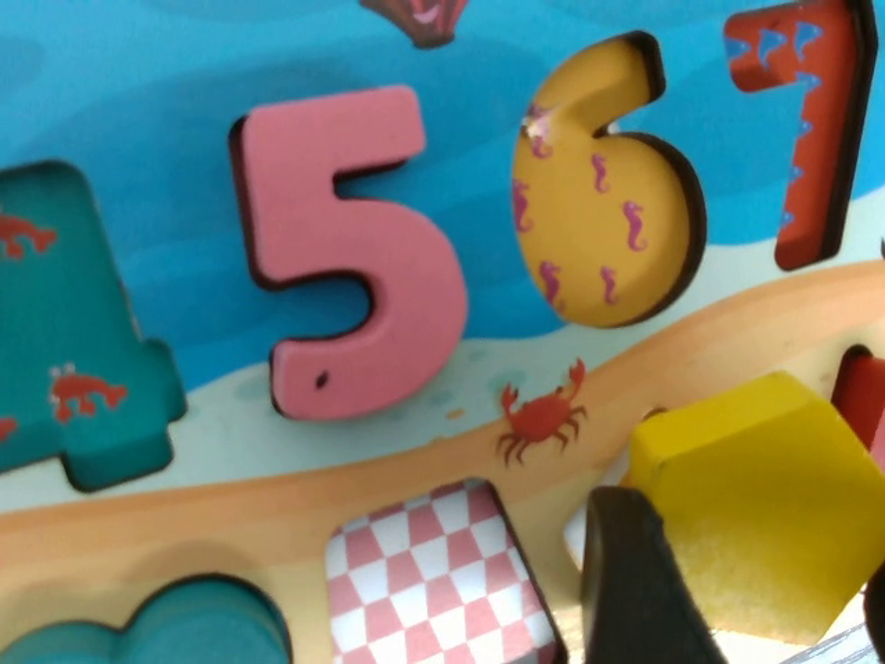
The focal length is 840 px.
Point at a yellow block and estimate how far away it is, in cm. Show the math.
Pixel: (766, 491)
Edges: (713, 398), (834, 620)
Size in pixels = sqrt((834 - 713)^2 + (620 - 398)^2) = 253 px
Physical size: about 3.5 cm
Distance = focal length * physical size / size in pixels = 840 * 3.5 / 253 = 11.6 cm
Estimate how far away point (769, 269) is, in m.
0.14
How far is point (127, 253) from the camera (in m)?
0.11
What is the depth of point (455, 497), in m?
0.13
